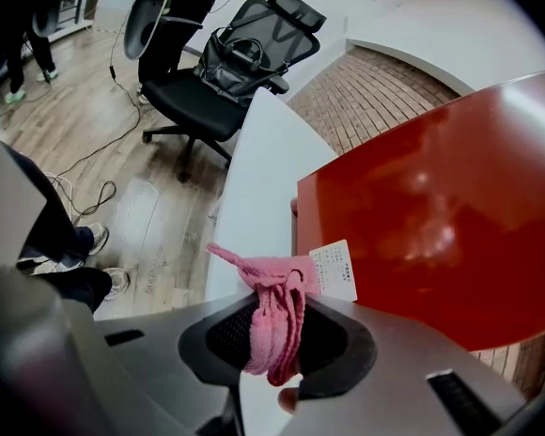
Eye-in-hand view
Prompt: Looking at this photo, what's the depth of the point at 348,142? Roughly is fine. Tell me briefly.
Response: 77 cm from the camera.

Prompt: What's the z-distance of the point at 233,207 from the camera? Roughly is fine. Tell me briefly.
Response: About 15 cm from the camera.

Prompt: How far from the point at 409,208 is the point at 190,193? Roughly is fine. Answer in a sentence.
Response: I'd say 100 cm.

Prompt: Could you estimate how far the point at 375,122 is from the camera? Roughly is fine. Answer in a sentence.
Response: Its depth is about 63 cm.

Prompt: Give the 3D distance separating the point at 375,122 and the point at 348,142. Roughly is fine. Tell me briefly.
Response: Close to 21 cm.

